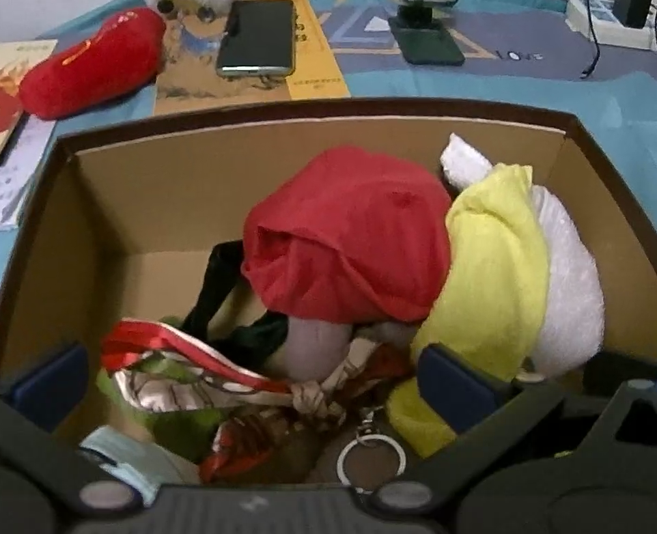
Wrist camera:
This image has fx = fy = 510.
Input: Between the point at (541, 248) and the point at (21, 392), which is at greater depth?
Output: The point at (541, 248).
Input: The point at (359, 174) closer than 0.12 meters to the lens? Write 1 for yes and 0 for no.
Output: 0
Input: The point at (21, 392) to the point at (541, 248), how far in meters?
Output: Approximately 0.230 meters.
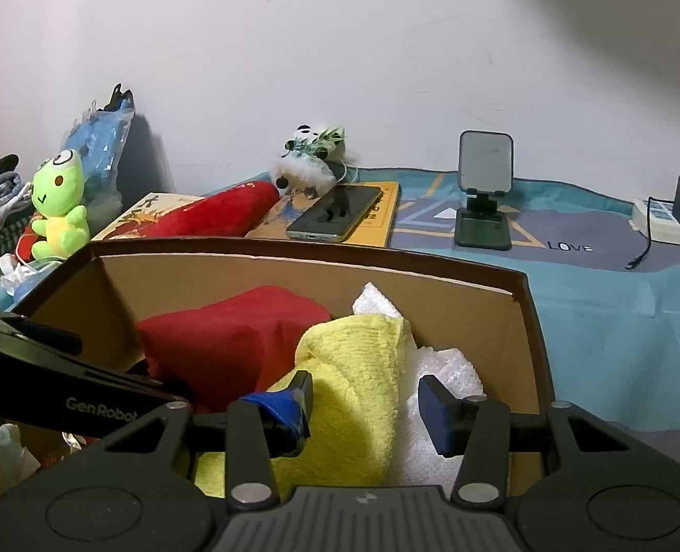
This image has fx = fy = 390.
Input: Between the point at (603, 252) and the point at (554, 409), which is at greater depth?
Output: The point at (603, 252).
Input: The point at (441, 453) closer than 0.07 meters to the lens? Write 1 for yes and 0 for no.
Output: 0
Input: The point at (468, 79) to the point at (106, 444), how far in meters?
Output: Approximately 0.552 meters.
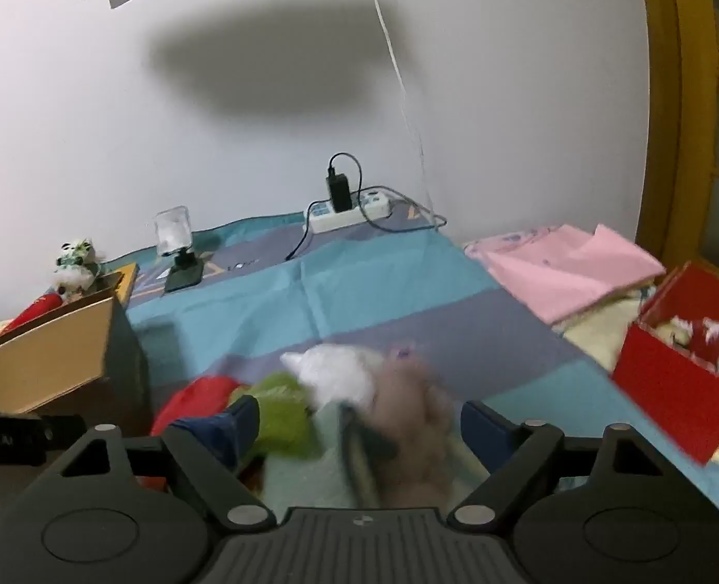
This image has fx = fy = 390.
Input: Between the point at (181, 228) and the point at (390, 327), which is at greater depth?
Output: The point at (181, 228).
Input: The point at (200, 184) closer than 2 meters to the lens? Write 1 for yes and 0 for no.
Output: 1
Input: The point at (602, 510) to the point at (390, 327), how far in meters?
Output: Approximately 0.381 meters.
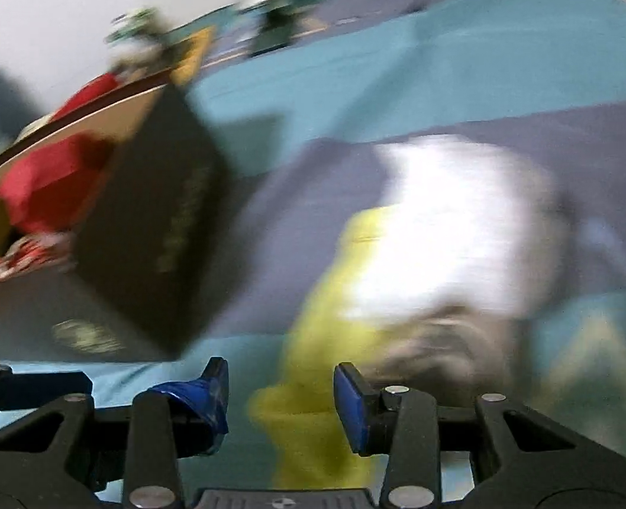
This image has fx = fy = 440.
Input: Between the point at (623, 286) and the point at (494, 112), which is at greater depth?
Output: The point at (494, 112).
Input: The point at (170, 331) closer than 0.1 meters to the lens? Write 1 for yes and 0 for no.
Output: 0
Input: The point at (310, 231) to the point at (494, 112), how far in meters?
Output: Approximately 0.167 meters.
